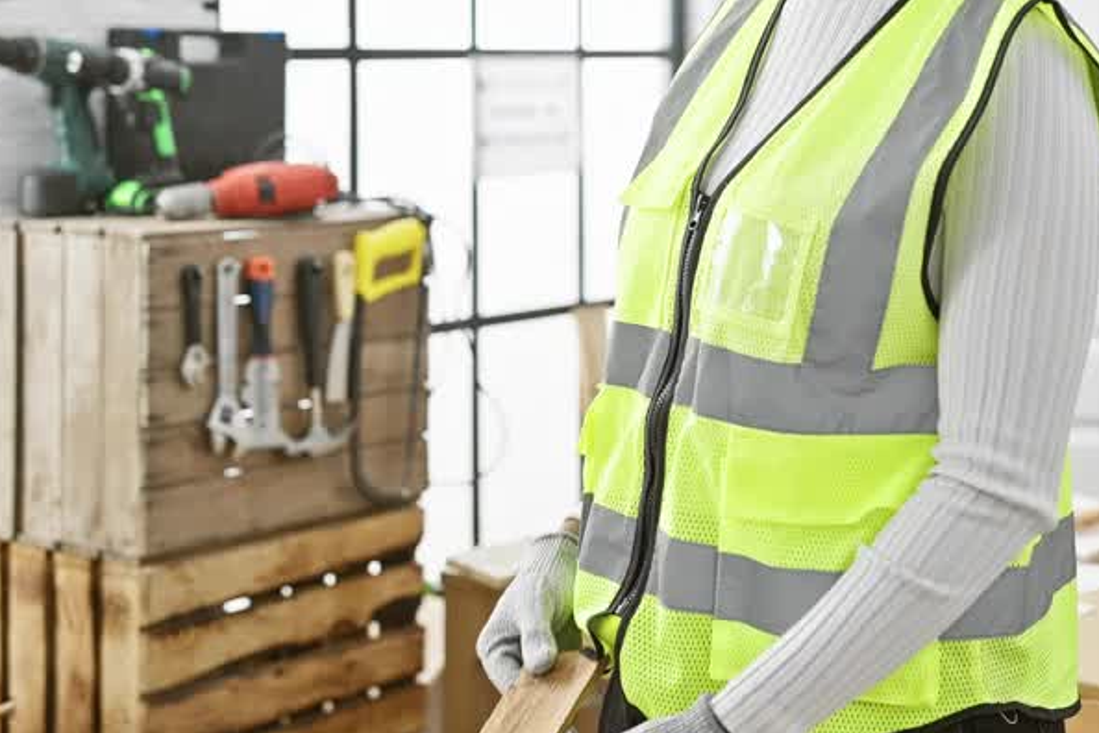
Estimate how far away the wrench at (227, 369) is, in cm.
277.7
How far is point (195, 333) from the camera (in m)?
2.736
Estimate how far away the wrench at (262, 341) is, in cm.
282.2
